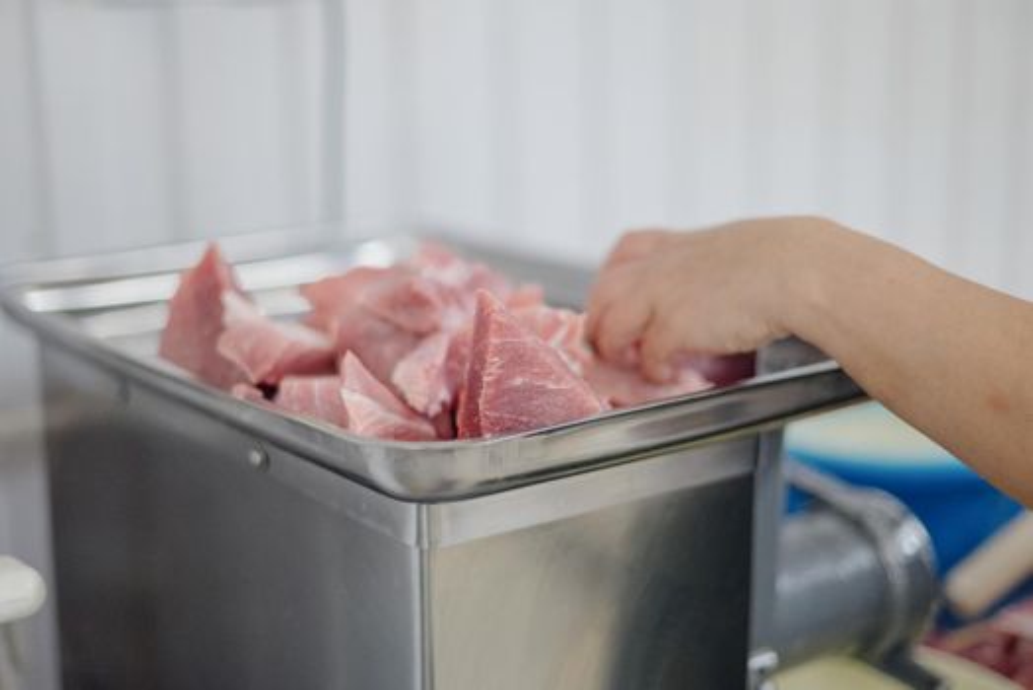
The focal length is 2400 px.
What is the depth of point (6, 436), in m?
1.731
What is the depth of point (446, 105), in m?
1.928
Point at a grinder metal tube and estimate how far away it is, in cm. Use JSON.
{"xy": [852, 576], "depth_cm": 148.9}
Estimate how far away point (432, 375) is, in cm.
136.2
